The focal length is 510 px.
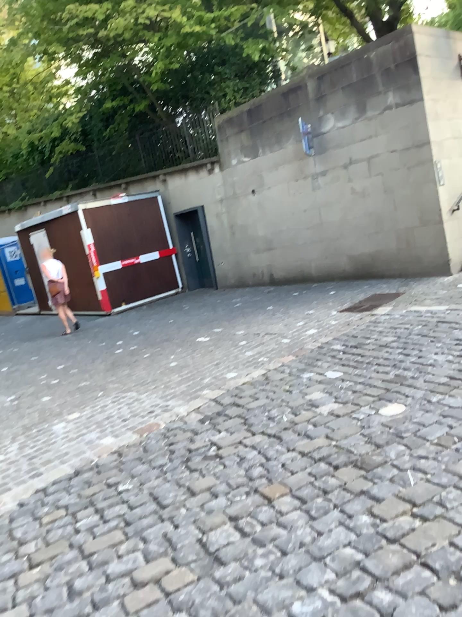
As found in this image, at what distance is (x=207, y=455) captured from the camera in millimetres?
3248

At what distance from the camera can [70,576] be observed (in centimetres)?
226

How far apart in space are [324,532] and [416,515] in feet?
1.27

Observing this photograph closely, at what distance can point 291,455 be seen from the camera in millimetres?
2971

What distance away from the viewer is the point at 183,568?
2150 millimetres

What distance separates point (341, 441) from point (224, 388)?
1.73 metres

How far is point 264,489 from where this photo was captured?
8.71ft

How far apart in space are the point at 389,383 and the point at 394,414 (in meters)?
0.60

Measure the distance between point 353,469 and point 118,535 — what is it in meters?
1.22

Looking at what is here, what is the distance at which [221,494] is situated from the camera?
8.90ft

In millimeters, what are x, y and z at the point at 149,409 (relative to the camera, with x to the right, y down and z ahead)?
(-691, 924, 4398)

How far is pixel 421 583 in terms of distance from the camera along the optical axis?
5.83ft

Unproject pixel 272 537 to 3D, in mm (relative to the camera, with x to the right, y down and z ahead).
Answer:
(183, 1023, 2230)

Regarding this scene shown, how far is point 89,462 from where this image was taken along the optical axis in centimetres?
353

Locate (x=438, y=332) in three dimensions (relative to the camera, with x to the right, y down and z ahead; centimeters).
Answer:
(192, 28, 473)

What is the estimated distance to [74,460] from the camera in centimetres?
362
